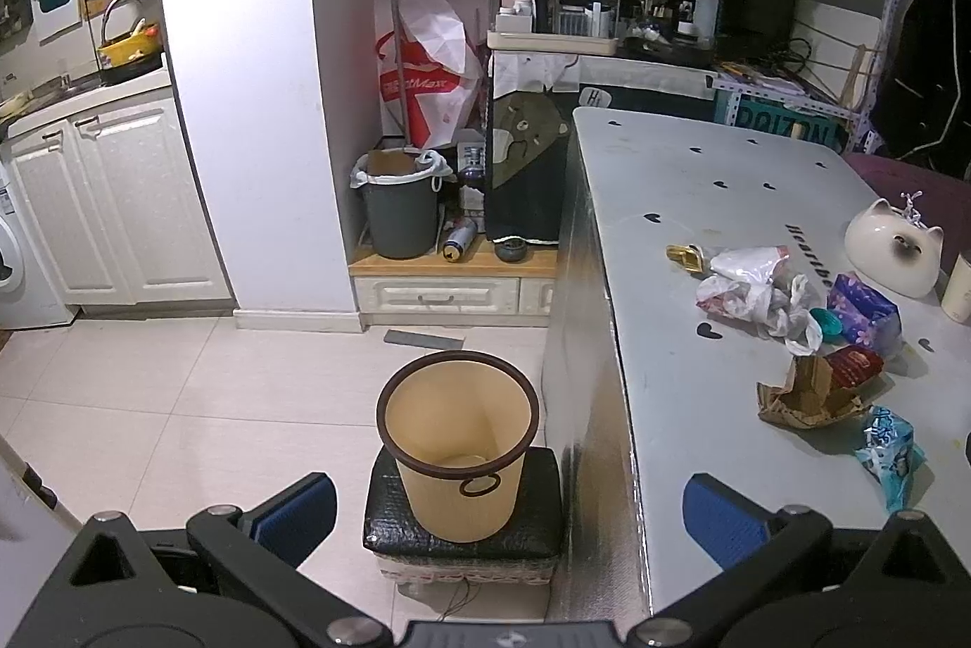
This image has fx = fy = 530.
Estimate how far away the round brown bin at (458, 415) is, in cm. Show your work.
True span ≈ 30.7 cm
Edge pixels: (424, 528), (475, 352)
Apparent span = sqrt((475 - 424)^2 + (528 - 352)^2) = 183 px
Depth = focal length * true span / apparent span = 530 * 30.7 / 183 = 88.9 cm
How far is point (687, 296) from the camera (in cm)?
60.2
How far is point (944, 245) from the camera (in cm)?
109.6
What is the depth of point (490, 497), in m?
0.77
